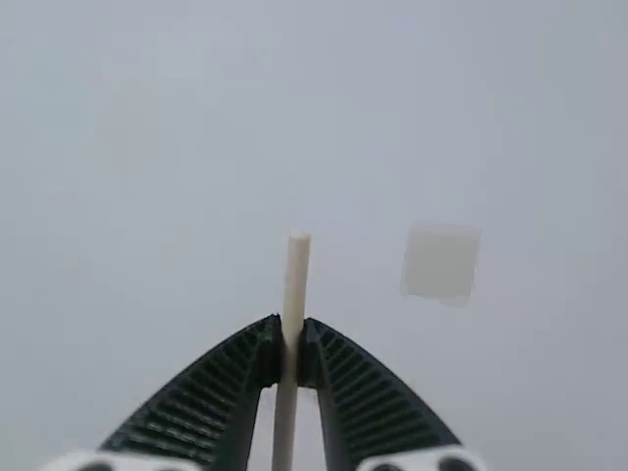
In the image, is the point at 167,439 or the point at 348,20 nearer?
the point at 167,439

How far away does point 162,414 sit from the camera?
0.276 feet

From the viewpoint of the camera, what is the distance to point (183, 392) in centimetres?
8.9

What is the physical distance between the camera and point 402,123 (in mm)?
335

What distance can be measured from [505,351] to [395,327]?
0.085 m

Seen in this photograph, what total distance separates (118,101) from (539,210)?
0.346 metres

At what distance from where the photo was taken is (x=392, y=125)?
0.336 metres

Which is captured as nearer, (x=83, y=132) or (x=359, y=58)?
(x=359, y=58)

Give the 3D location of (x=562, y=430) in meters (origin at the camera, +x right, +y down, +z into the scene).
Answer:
(0.181, 0.148, 0.337)

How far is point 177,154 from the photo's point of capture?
1.207 ft

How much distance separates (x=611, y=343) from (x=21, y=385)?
1.623ft

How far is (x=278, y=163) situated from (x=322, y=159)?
36 millimetres

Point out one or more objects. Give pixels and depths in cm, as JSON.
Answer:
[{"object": "pale wall", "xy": [147, 118], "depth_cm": 36.9}]

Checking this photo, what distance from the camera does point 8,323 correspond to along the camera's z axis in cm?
39.4

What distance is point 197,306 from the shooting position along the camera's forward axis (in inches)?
14.55

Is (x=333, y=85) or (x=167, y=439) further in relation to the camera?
(x=333, y=85)

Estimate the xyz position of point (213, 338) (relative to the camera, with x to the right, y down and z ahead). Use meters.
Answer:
(-0.091, 0.084, 0.365)

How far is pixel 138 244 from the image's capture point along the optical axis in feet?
1.232
